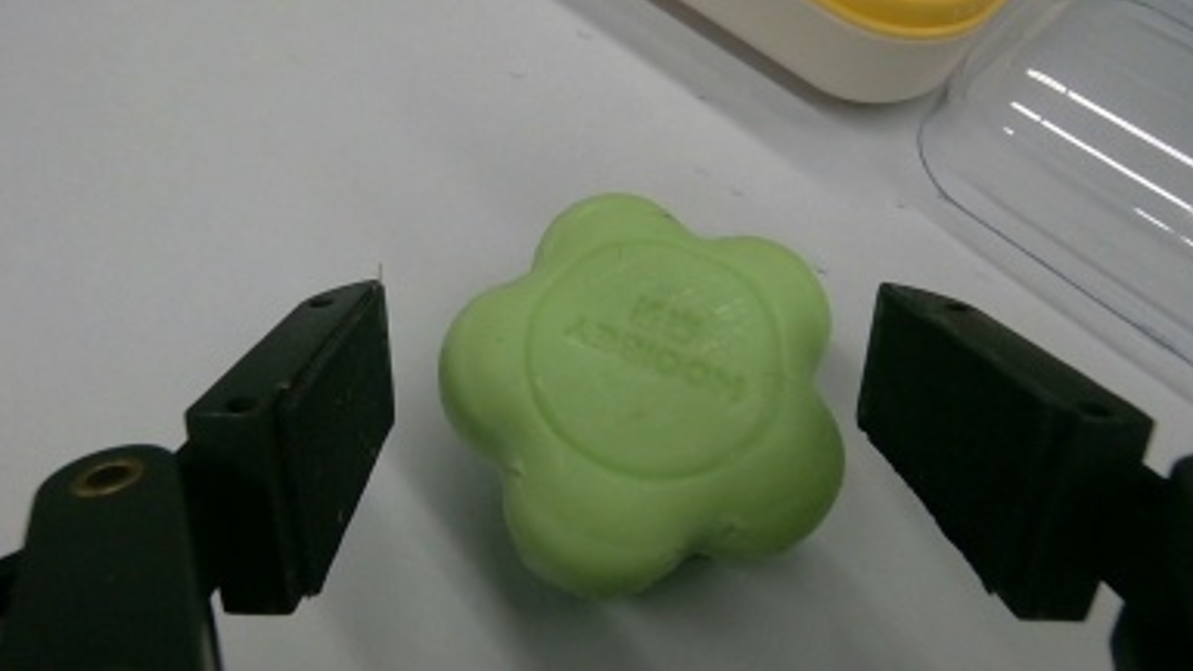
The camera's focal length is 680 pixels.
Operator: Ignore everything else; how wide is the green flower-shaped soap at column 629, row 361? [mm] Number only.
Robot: 58
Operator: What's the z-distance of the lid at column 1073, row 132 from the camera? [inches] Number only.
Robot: 6.4
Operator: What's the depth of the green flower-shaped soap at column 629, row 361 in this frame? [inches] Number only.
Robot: 3.9
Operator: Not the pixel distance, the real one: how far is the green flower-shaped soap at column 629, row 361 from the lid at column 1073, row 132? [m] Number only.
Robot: 0.139
